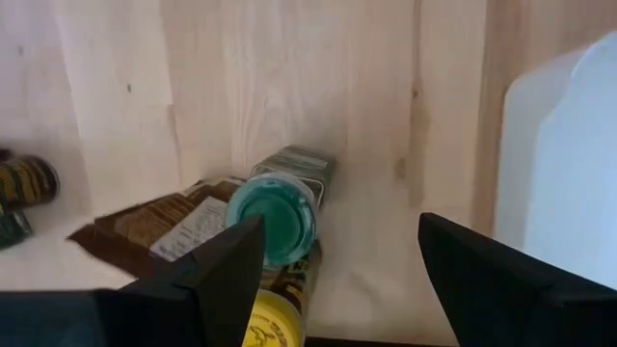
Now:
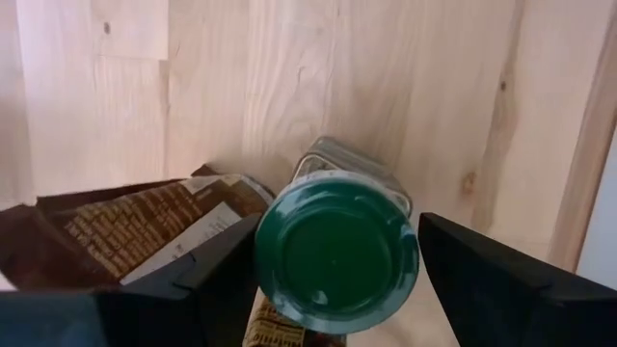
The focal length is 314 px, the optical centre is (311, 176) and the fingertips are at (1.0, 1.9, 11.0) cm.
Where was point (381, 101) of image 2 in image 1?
[327, 117]
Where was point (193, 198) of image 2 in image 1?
[187, 199]
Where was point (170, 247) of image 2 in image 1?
[176, 228]
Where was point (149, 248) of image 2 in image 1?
[163, 230]
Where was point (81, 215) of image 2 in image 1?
[119, 222]
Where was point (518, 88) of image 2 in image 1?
[426, 96]
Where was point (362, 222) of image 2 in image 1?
[277, 201]
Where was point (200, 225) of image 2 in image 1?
[195, 212]
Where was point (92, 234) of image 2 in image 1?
[127, 230]
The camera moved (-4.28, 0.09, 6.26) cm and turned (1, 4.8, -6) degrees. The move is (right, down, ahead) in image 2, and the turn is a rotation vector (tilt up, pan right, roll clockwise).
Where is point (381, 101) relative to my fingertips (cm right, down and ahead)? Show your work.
Same point in image 1: (327, 117)
Lens distortion: small
Corrected for the turn = (327, 117) rotated by (-1, -4.8, 6) degrees = (306, 123)
Disparity in x = 306 − 381 = -75 px
Pixels from centre = 306 − 311 = -5 px
Depth = (focal length × move right − pixels from centre × move ahead) ÷ disparity = (314 × (-4.28) − (-5) × 6.26) ÷ (-75) = (-1343.92 − (-31.3)) ÷ (-75) = -1312.62 ÷ (-75) = 17.5 cm
Right of the camera = (x − centre x) × depth ÷ focal length = (381 − 311) × 17.5 ÷ 314 = 3.9 cm
Down from the camera = (y − centre y) × depth ÷ focal length = (101 − 176) × 17.5 ÷ 314 = -4.2 cm
Offset = (right, down, depth) − fingertips = (3.9, -4.2, 17.5) − (1.0, 1.9, 11.0) = (2.9, -6.1, 6.5) cm
Between the fingers? no
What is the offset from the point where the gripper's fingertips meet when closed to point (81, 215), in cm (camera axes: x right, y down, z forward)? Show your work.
Same point in image 1: (119, 222)
Lens distortion: small, but the shift is too small to rely on once the turn is undone
Depth ≈ 9.4 cm
Right of the camera = (x − centre x) × depth ÷ focal length = (81 − 311) × 9.4 ÷ 314 = -6.9 cm
Down from the camera = (y − centre y) × depth ÷ focal length = (215 − 176) × 9.4 ÷ 314 = 1.2 cm
Offset = (right, down, depth) − fingertips = (-6.9, 1.2, 9.4) − (1.0, 1.9, 11.0) = (-7.9, -0.7, -1.6) cm
Between the fingers? no
